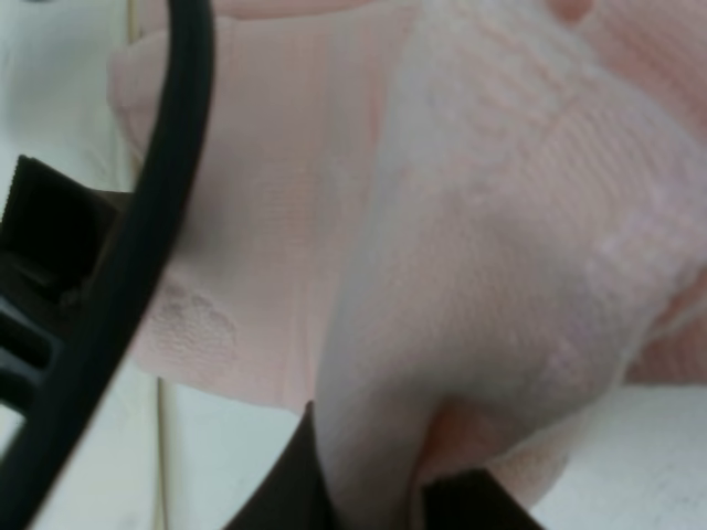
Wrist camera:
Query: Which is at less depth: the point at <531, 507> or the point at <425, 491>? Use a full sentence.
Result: Checking the point at <531, 507> against the point at <425, 491>, the one with less depth is the point at <425, 491>.
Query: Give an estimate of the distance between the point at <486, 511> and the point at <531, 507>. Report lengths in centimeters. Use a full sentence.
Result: Measured in 3D, the distance from the point at <486, 511> to the point at <531, 507> is 11.2cm.
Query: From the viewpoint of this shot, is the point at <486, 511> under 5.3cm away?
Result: nope
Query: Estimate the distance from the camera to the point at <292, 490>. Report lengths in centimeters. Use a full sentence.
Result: Along the camera's viewing axis, the point at <292, 490> is 8.7cm out.
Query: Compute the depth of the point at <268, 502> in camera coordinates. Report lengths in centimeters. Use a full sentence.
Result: The estimated depth of the point at <268, 502> from the camera is 8.5cm.
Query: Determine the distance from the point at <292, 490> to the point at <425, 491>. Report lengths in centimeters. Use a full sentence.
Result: distance from the point at <292, 490> to the point at <425, 491> is roughly 1.8cm
